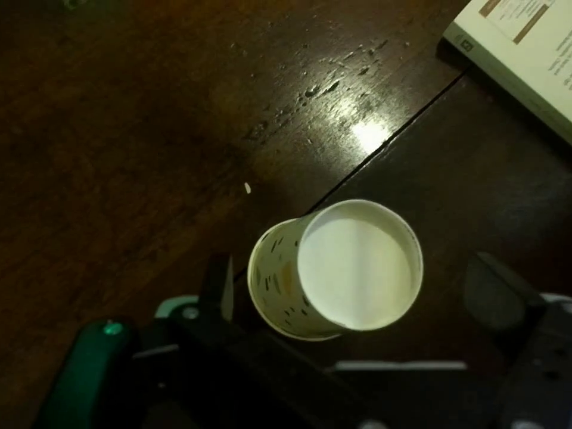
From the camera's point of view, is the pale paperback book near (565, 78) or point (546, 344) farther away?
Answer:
Looks like the pale paperback book near (565, 78).
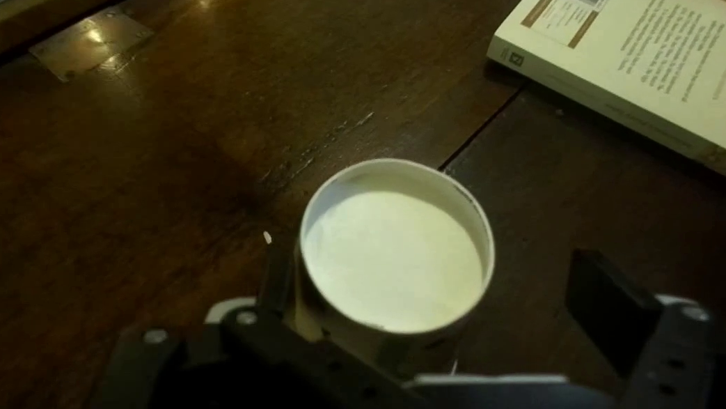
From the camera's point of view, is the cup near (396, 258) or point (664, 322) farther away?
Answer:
Looks like the cup near (396, 258).
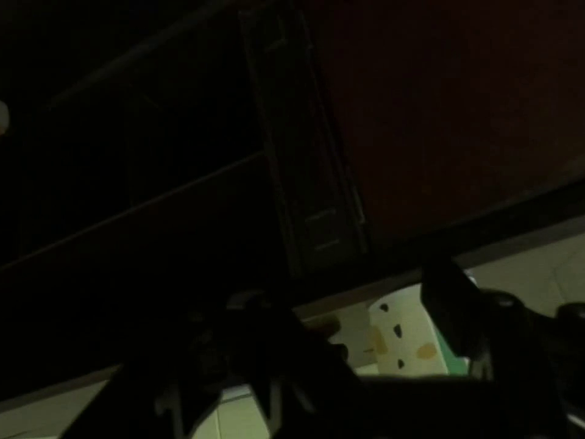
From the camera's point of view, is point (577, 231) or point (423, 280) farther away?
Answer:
Looks like point (577, 231).
